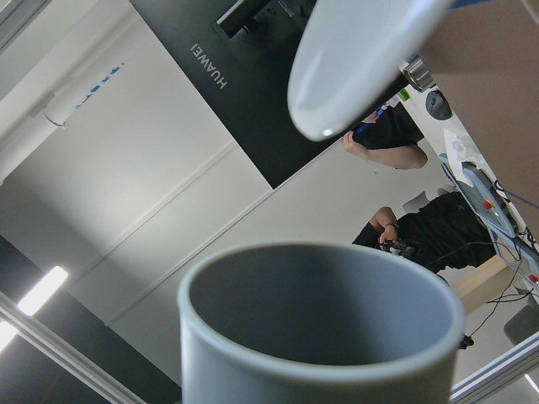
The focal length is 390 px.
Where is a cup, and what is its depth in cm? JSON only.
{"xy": [298, 323], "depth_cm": 15.0}
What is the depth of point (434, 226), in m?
1.849
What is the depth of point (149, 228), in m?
2.862
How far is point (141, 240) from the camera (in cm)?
288.6
